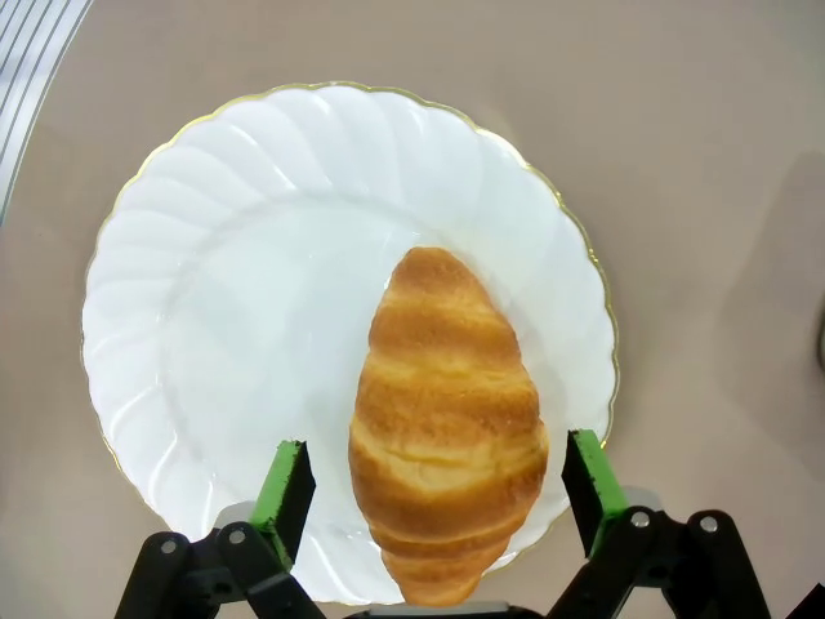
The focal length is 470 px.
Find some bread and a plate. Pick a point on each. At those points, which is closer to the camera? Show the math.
Bread: at (447, 435), depth ≈ 13.0 cm
Plate: at (255, 237), depth ≈ 16.6 cm
Depths: 13.0 < 16.6
Closer to the camera: bread
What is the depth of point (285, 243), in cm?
16.6
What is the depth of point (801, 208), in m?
0.155
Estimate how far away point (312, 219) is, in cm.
16.3
